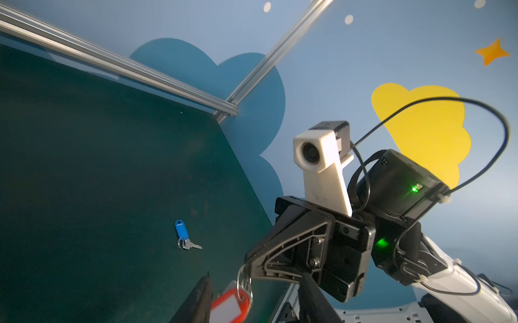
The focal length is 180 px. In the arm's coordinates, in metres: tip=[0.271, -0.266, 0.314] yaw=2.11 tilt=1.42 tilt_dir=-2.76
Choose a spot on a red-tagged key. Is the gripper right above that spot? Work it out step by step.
Red-tagged key: pixel (229, 308)
Spot straight below the gripper: below the image
Offset right in the image ≈ 0.019 m
Offset up in the image ≈ 0.003 m
Image right, in the arm's axes = (cos(yaw), sin(yaw)) = (cos(2.11), sin(2.11)) = (-0.513, 0.858)
Image up, in the arm's axes = (-sin(yaw), cos(yaw)) = (-0.858, -0.513)
Move = offset right * image right + offset up * image up = 0.019 * (-0.513, 0.858) + 0.003 * (-0.858, -0.513) = (-0.012, 0.015) m
New position = tip + move = (0.271, -0.266) + (-0.012, 0.015) = (0.259, -0.251) m
Length of the move = sqrt((-0.012)^2 + 0.015^2) = 0.019 m
Lined up (within 0.02 m)? 0.019 < 0.02, so yes
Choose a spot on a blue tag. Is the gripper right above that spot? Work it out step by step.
Blue tag: pixel (180, 228)
Spot straight below the gripper: below the image
Offset right in the image ≈ 0.063 m
Offset up in the image ≈ 0.213 m
Image right, in the arm's axes = (cos(yaw), sin(yaw)) = (cos(2.11), sin(2.11)) = (-0.513, 0.858)
Image up, in the arm's axes = (-sin(yaw), cos(yaw)) = (-0.858, -0.513)
Move = offset right * image right + offset up * image up = 0.063 * (-0.513, 0.858) + 0.213 * (-0.858, -0.513) = (-0.215, -0.055) m
New position = tip + move = (0.271, -0.266) + (-0.215, -0.055) = (0.056, -0.321) m
Length of the move = sqrt((-0.215)^2 + (-0.055)^2) = 0.222 m
Lined up (within 0.02 m)? 0.222 >= 0.02, so no
